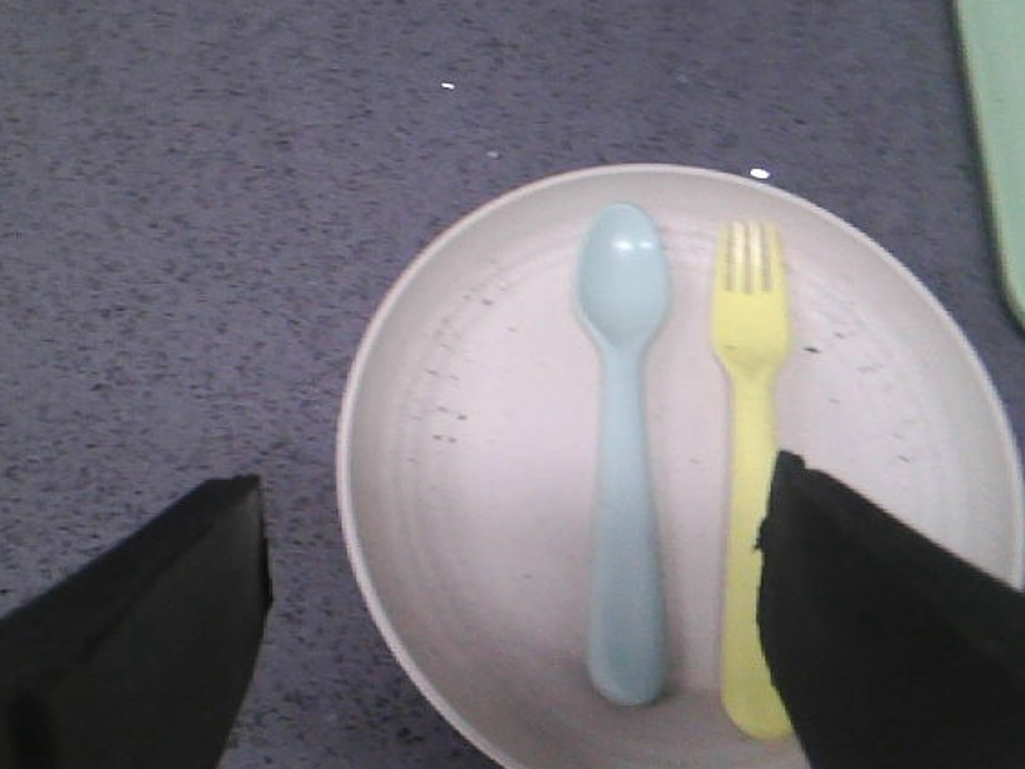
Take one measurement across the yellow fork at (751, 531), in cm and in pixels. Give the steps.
True size ≈ 16.2 cm
Edges: (750, 222), (752, 737)
Size in pixels = √((752 - 750)² + (737 - 222)²) = 515 px
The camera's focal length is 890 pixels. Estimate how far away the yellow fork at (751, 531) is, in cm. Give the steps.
Depth = focal length × true size / size in pixels = 890 × 16.2 / 515 = 28.0 cm
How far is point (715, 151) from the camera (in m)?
0.345
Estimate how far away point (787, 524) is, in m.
0.104
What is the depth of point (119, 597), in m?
0.080
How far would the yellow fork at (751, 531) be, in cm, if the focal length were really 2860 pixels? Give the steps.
Depth = focal length × true size / size in pixels = 2860 × 16.2 / 515 = 90.0 cm
